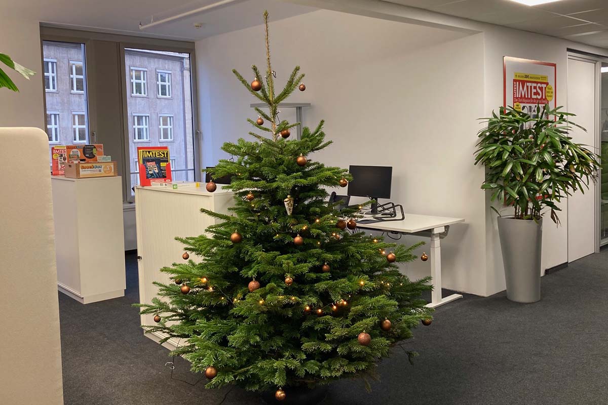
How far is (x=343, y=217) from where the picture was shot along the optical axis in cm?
278

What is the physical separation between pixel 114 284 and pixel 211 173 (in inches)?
122

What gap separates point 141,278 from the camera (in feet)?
13.6

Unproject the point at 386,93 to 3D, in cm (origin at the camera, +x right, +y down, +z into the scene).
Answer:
(81, -107, 551)

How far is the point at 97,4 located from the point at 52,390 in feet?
15.5

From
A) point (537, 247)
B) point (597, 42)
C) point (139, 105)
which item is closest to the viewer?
point (537, 247)

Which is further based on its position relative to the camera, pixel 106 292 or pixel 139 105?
pixel 139 105

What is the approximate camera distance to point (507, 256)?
191 inches

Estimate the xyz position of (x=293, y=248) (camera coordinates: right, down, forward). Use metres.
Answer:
(-0.05, 0.21, 2.59)

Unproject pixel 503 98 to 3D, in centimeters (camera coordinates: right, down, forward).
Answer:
(182, -95, 512)

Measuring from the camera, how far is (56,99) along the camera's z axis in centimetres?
679

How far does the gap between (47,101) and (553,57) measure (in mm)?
5733

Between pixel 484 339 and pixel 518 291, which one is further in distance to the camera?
pixel 518 291

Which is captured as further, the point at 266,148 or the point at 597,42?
the point at 597,42

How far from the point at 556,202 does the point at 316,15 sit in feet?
10.6

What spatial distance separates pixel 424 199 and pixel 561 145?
4.19 feet

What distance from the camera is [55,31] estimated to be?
260 inches

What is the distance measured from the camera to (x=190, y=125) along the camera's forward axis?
795 cm

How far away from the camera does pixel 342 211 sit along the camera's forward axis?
2.81 m

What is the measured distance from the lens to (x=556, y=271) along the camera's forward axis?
5.91 m

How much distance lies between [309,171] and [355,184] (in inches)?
111

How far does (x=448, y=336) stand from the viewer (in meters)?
4.04

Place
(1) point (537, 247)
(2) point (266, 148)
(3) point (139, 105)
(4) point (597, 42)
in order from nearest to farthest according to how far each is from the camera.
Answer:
(2) point (266, 148) < (1) point (537, 247) < (4) point (597, 42) < (3) point (139, 105)
